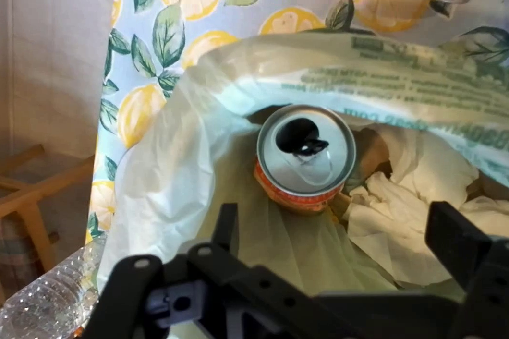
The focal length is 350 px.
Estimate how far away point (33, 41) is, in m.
1.236
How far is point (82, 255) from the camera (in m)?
0.390
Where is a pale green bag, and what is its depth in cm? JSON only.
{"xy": [161, 169], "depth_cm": 14.5}
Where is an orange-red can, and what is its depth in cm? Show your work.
Position in the image: (306, 157)
Endpoints: (257, 142), (351, 173)
Span in the image = sqrt((351 - 257)^2 + (173 - 142)^2) = 99 px
Physical span: about 5.0 cm
Distance from the camera = focal length * physical span / span in the image = 350 * 5.0 / 99 = 17.7 cm
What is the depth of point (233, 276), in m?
0.095
